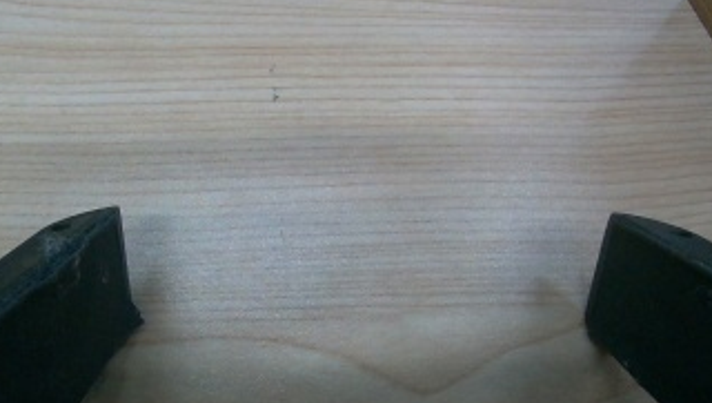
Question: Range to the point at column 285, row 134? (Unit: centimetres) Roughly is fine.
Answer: 12 cm

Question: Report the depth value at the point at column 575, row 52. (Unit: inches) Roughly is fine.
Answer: 5 in

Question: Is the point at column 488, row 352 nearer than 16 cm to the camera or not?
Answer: yes

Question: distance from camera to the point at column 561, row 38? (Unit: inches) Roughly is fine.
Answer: 5 in

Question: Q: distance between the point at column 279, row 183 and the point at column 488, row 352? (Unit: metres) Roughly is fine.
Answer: 0.06 m

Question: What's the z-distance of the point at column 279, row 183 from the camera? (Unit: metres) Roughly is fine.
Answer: 0.11 m

